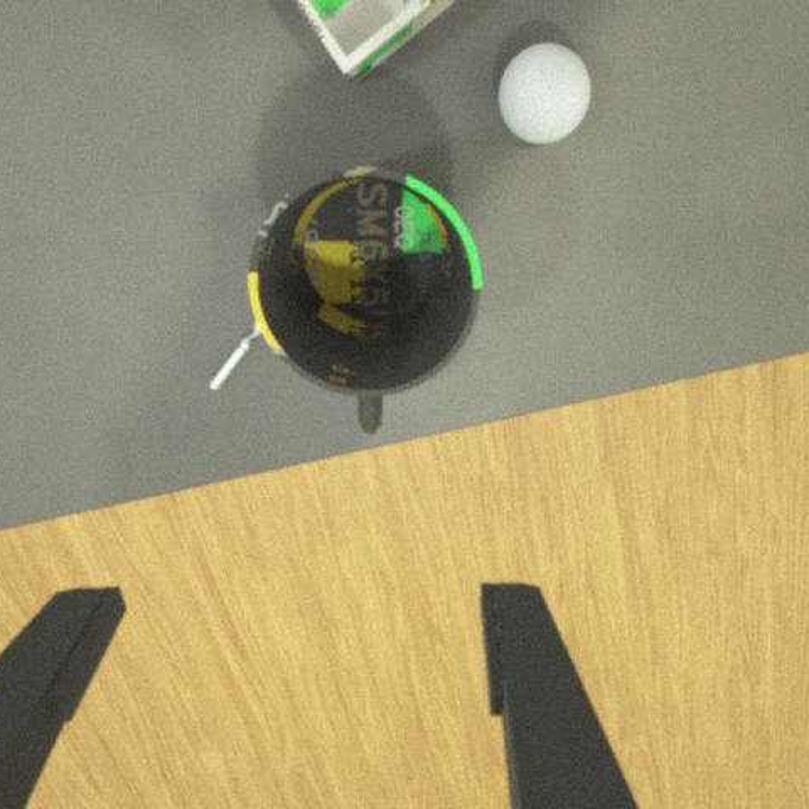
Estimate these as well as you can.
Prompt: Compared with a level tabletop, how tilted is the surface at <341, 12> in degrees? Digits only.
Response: 0

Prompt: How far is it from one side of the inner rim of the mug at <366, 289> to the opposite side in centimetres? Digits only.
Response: 8.1

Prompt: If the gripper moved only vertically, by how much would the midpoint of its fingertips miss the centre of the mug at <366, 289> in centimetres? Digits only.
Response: 2.4

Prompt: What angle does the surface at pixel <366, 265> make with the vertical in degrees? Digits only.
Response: 90

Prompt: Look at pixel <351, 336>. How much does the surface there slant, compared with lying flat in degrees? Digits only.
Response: 85

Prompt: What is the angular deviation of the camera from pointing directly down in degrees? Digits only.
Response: 22

